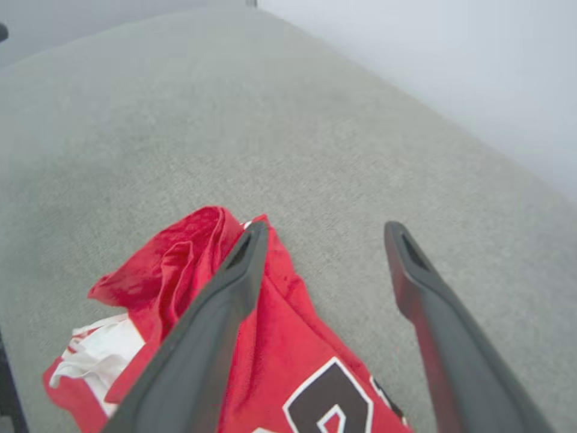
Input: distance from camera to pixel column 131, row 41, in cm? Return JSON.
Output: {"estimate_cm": 47.7}
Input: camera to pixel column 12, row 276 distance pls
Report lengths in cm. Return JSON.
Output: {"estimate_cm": 26.4}
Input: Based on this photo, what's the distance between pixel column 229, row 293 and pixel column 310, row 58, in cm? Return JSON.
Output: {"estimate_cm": 45.9}
